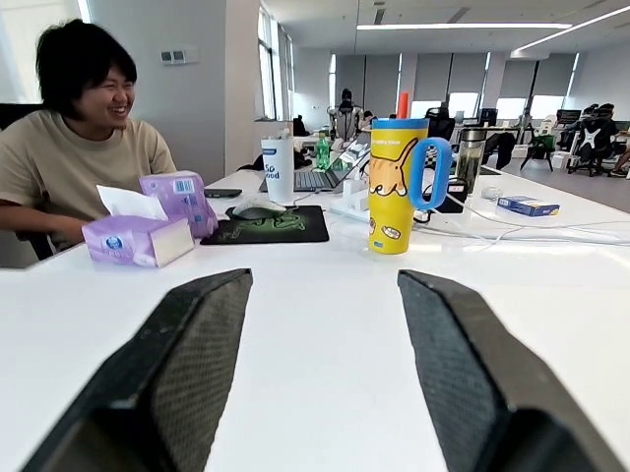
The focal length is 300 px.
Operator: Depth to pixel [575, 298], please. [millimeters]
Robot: Approx. 371 millimetres
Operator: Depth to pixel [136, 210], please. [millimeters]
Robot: Approx. 471 millimetres
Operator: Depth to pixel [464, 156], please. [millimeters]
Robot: Approx. 844 millimetres
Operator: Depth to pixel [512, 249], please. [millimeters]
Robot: Approx. 517 millimetres
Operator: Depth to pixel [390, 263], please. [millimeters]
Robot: Approx. 468 millimetres
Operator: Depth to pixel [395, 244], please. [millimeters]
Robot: Approx. 495 millimetres
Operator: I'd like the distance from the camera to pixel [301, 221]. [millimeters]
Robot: Approx. 665 millimetres
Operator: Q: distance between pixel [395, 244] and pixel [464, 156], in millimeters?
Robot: Approx. 519 millimetres
